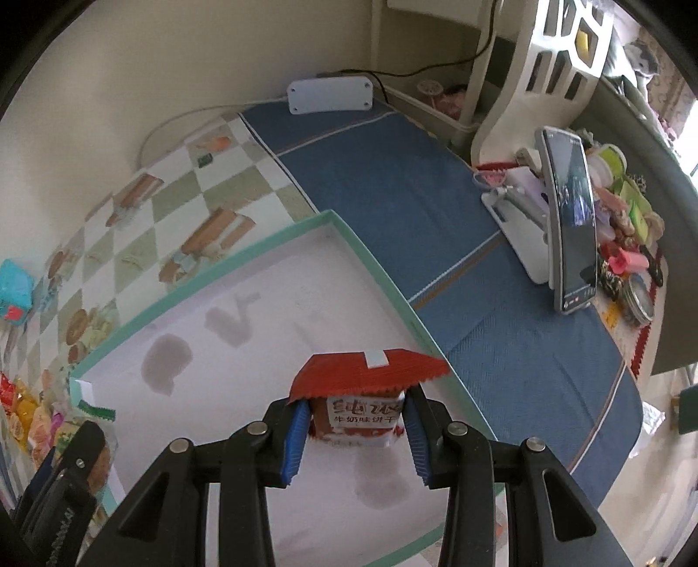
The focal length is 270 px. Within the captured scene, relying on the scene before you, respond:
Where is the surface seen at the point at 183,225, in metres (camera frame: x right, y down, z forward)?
(-0.174, -0.083, 0.225)

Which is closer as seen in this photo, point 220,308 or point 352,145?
point 220,308

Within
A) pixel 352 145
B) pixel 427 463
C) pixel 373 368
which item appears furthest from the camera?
pixel 352 145

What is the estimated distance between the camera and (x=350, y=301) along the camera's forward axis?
19.6 centimetres

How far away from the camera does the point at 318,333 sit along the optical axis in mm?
187

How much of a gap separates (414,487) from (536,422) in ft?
0.365

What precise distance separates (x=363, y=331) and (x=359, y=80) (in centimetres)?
34.0

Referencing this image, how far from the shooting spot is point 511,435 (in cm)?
16.2

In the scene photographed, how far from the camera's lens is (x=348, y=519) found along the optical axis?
0.138 metres

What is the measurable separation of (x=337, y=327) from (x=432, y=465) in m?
0.131

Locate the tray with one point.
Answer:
(244,305)

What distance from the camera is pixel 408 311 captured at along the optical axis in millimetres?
167

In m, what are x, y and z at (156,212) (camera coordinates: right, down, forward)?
(-0.228, -0.110, 0.234)

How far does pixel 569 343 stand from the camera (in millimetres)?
188

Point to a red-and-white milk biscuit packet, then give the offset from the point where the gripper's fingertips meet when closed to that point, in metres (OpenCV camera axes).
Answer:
(364, 404), offset (0.003, 0.001, -0.029)

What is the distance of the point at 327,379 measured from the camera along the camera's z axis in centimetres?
9.8

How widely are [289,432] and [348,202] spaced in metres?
0.210

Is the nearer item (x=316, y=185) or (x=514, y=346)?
(x=514, y=346)

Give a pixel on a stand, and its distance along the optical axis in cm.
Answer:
(520, 236), 22.6 cm

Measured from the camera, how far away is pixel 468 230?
0.750 feet
